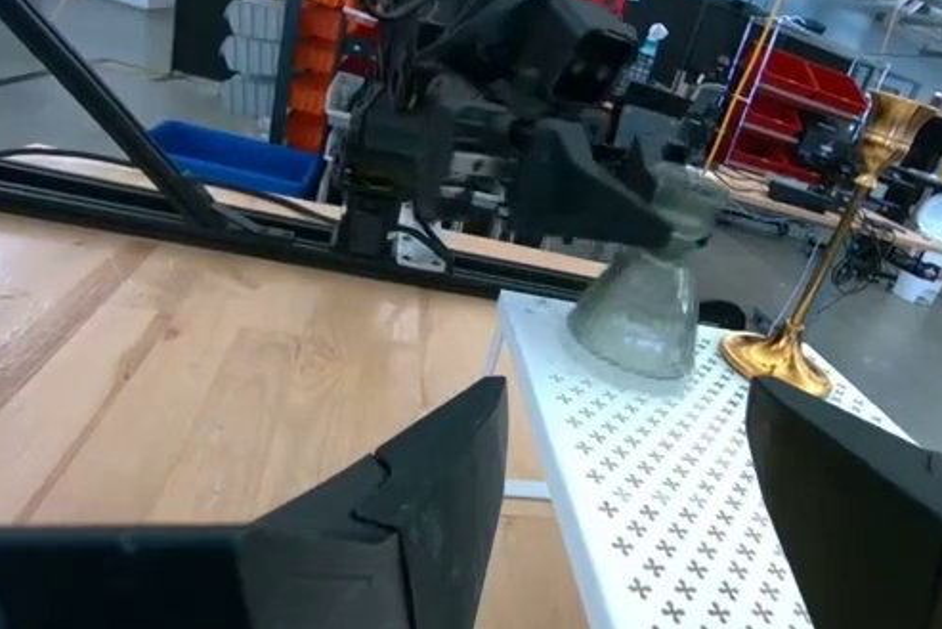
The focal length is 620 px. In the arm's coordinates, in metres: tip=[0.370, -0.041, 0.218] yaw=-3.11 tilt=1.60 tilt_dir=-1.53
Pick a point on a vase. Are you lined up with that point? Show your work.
Vase: pixel (641, 310)
Going straight down, the gripper lands: below the image
Gap right in the image ≈ 0.040 m
Gap up in the image ≈ 0.189 m
Image right, in the arm's axes = (cos(yaw), sin(yaw)) = (cos(-3.11), sin(-3.11)) = (-1.000, -0.032)
Image up, in the arm's axes = (-sin(yaw), cos(yaw)) = (0.032, -1.000)
Move = gap right × image right + gap up × image up = 0.040 × (-1.000, -0.032) + 0.189 × (0.032, -1.000) = (-0.034, -0.190) m
Goal = tip + move = (0.370, -0.041) + (-0.034, -0.190) = (0.336, -0.231) m
Distance to move = √((-0.034)² + (-0.190)²) = 0.193 m
Lined up (within 0.02 m)? 0.193 ≥ 0.02, so no
